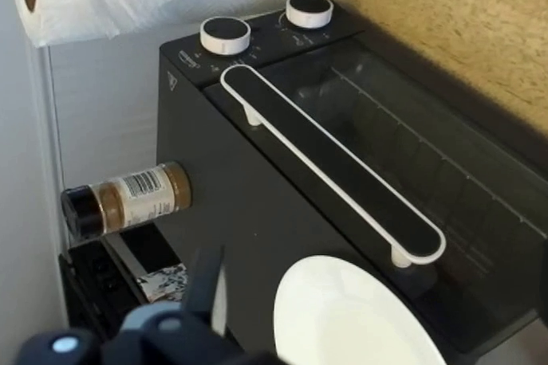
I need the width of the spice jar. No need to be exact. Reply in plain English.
4cm

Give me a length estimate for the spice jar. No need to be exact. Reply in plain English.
Around 11cm long.

